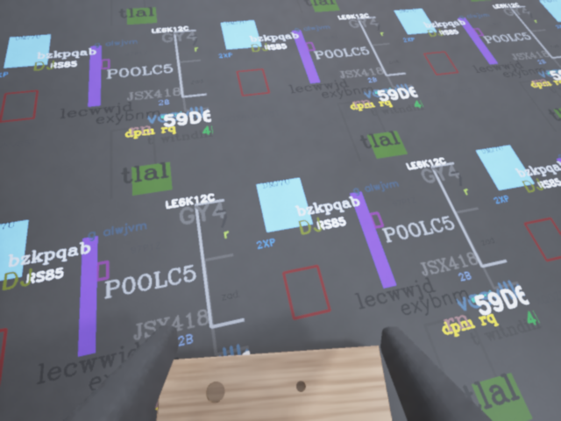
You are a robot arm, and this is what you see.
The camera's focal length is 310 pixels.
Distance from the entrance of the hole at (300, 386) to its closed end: 4 millimeters
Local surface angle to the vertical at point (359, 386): 90°
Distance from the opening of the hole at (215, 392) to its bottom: 3 millimeters
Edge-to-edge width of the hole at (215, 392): 8 millimeters
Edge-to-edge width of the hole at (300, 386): 4 millimeters
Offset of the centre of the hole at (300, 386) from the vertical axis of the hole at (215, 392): 36 millimeters
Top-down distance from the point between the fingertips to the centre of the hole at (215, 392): 32 millimeters
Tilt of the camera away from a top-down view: 26°
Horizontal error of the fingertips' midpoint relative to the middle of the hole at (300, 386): 21 millimeters
